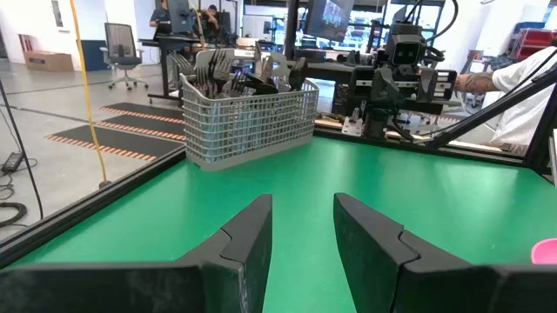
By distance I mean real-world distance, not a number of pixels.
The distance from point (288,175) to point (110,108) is 395.7 cm.
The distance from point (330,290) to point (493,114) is 59.9 cm.
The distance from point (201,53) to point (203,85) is 5.6 cm.
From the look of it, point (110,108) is 368.5 cm from the camera.
